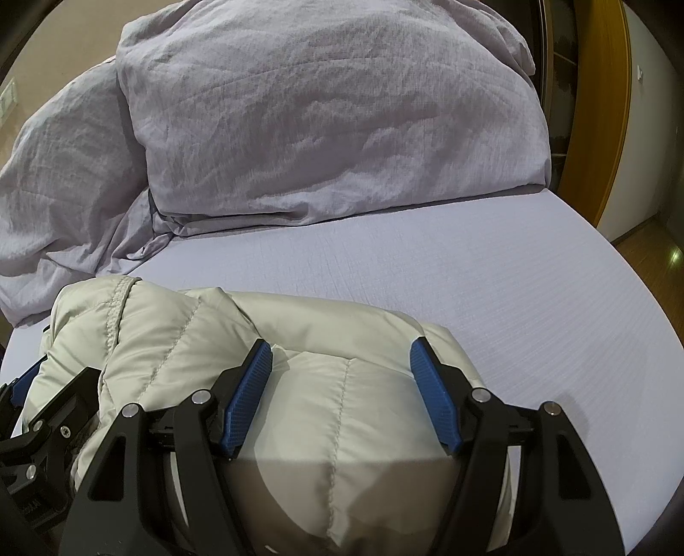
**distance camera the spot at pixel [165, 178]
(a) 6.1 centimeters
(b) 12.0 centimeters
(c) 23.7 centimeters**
(c)

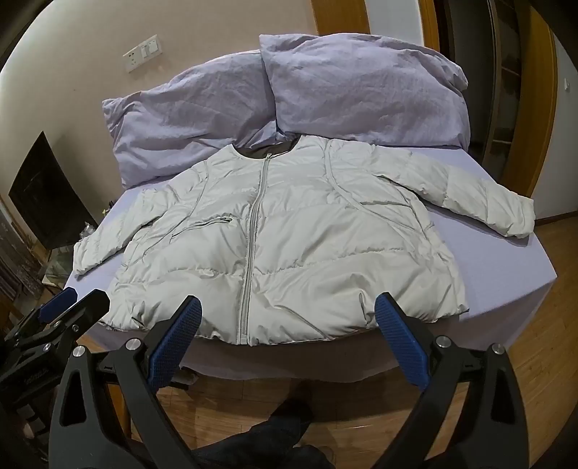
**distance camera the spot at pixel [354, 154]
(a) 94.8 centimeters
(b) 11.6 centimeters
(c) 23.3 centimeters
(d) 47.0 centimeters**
(d)

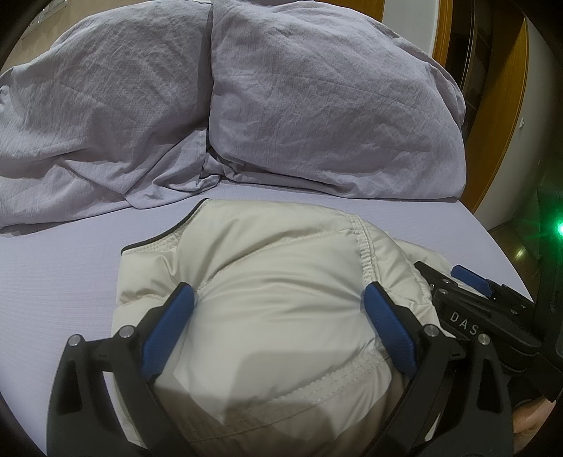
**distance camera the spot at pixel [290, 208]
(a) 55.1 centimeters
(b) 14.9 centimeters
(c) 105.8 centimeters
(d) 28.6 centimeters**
(b)

